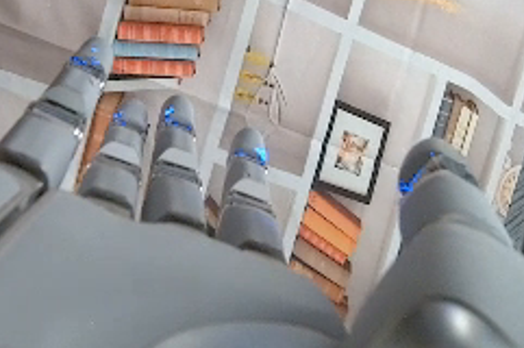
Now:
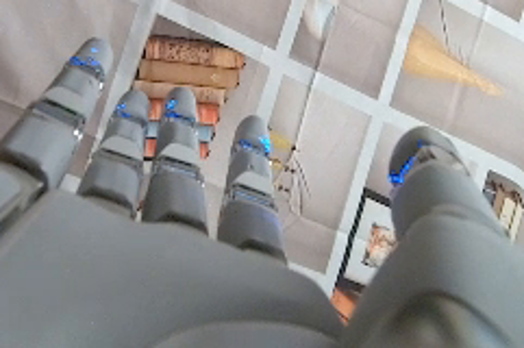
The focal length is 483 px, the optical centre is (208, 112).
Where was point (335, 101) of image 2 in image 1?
[309, 21]
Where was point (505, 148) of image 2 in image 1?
[462, 62]
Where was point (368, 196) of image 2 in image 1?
[340, 107]
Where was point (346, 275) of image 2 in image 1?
[321, 178]
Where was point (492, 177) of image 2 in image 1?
[450, 88]
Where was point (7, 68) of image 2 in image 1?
out of view
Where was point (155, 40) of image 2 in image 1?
out of view
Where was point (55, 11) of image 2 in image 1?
out of view
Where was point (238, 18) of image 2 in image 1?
out of view
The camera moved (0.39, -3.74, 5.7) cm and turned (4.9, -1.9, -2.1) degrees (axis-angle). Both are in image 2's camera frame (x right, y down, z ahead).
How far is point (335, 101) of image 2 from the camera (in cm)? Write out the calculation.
Same point in image 1: (309, 21)
Lens distortion: small, but non-square pixels can throw off triangulation
Depth ~ 56.2 cm
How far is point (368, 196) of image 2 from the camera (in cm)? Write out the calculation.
Same point in image 1: (340, 107)
Lens distortion: small, but non-square pixels can throw off triangulation
Depth ~ 57.7 cm
